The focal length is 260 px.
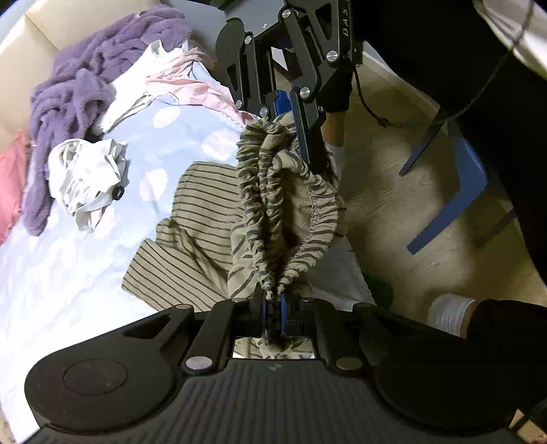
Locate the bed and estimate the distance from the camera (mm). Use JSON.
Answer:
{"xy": [68, 273], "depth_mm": 419}

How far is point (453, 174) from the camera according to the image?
0.80m

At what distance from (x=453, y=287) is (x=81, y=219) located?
1.08 meters

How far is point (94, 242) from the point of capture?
0.42 metres

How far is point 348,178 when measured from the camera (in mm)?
885

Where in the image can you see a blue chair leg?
(455, 198)

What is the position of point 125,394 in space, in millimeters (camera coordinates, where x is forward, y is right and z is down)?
(44, -36, 40)

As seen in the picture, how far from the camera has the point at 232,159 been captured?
0.39 meters

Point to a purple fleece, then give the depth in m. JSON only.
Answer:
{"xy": [79, 85], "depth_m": 0.445}

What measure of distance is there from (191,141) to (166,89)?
0.625 ft

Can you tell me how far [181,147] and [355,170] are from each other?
2.163ft

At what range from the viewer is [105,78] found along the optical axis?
57.5 cm

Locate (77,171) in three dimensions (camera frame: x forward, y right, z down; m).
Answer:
(0.403, -0.412, -0.121)

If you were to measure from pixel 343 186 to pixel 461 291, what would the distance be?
57.7cm

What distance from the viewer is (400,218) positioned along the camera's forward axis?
813mm

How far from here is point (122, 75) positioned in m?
0.56

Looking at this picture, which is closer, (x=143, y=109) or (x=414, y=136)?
(x=143, y=109)

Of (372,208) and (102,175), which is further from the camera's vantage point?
(372,208)

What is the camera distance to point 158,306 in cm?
31.4

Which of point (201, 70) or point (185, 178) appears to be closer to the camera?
point (185, 178)
